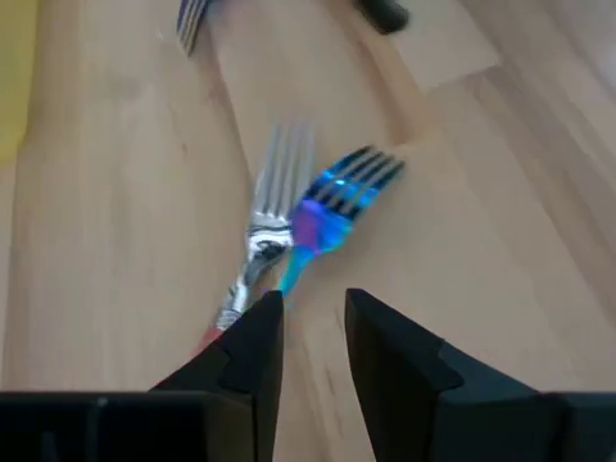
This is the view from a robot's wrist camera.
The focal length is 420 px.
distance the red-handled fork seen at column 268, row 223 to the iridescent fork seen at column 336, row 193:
34 millimetres
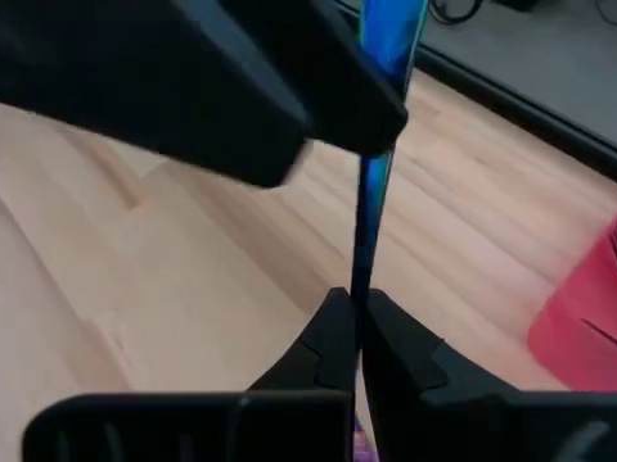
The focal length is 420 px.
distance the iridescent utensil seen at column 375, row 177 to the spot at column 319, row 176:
263 millimetres
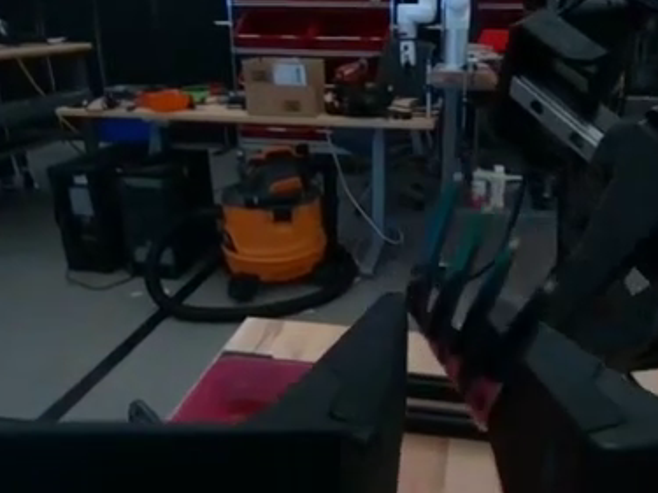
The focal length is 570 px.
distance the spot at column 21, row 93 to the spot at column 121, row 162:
1196 millimetres
